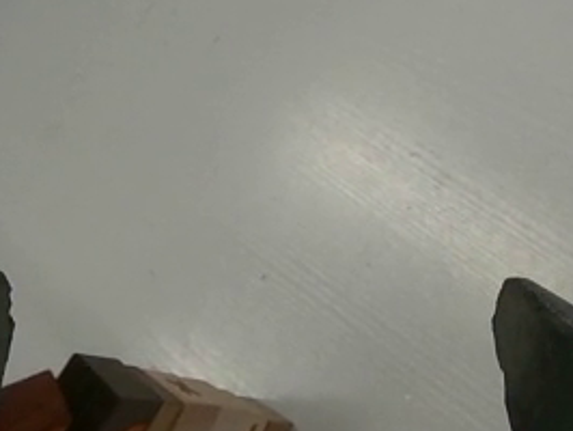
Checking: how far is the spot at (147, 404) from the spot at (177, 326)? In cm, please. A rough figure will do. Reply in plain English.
Around 17 cm.

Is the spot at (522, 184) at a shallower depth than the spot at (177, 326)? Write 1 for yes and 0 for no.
1

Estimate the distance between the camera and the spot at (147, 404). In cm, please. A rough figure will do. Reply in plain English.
The depth is 34 cm.

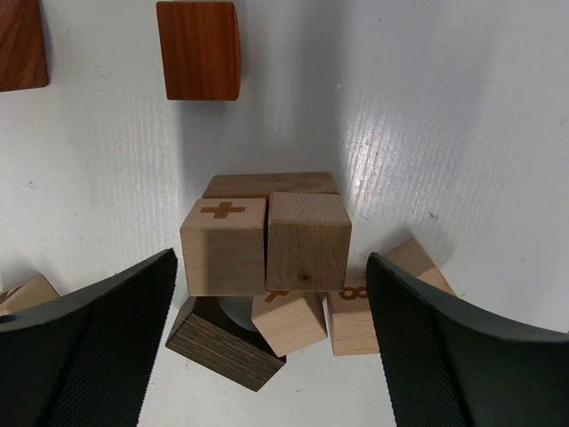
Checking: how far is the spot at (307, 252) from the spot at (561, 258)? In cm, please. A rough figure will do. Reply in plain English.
Around 17 cm.

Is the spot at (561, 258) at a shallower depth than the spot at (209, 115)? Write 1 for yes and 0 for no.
0

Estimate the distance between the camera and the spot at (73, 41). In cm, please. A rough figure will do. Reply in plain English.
The depth is 15 cm.

